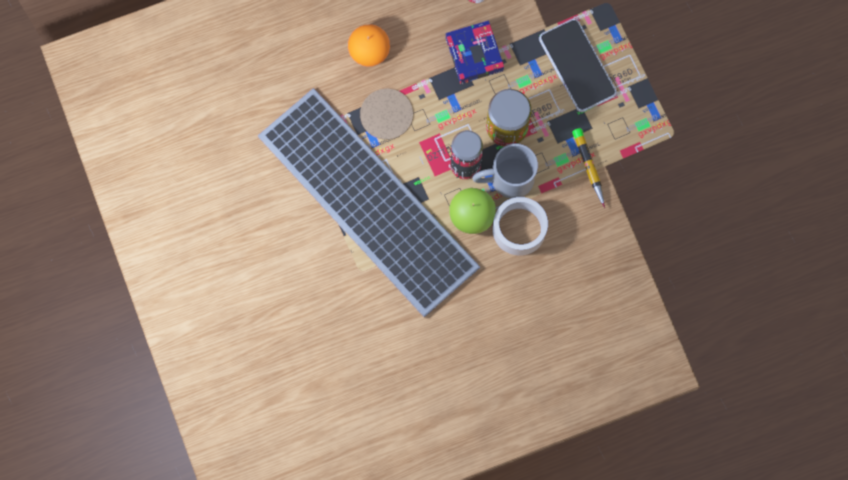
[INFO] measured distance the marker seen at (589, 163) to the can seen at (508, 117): 0.2 m.
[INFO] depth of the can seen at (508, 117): 3.2 m.
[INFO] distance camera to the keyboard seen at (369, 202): 3.3 m.
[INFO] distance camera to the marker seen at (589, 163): 3.3 m.
